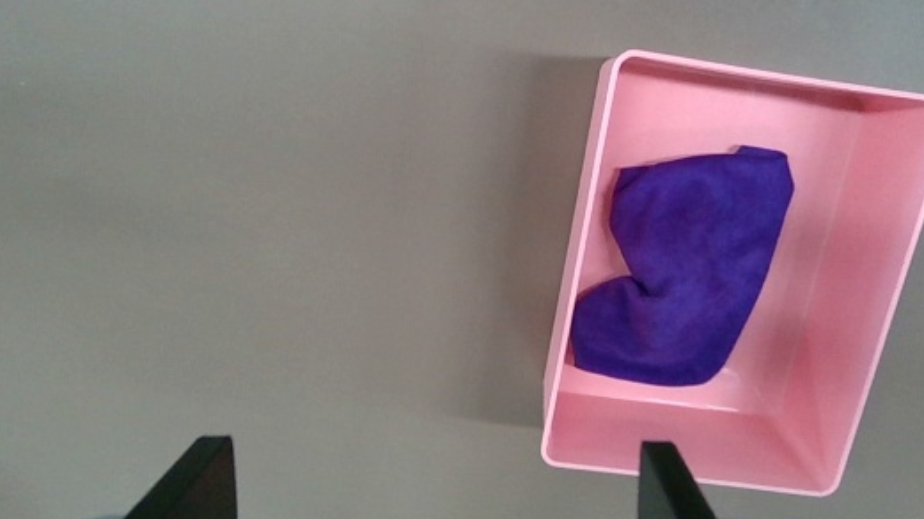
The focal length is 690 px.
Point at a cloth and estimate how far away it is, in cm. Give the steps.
Pixel: (696, 220)
Opposite edges: (641, 382), (715, 155)
Apparent span = √((715 − 641)² + (382 − 155)²) = 239 px
Physical span ≈ 21.1 cm
Distance = focal length × physical span ÷ apparent span = 690 × 21.1 ÷ 239 = 60.9 cm
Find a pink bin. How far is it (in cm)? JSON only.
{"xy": [772, 424], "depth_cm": 62.6}
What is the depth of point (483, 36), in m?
0.55
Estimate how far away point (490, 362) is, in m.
0.62
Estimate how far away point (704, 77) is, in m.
0.56
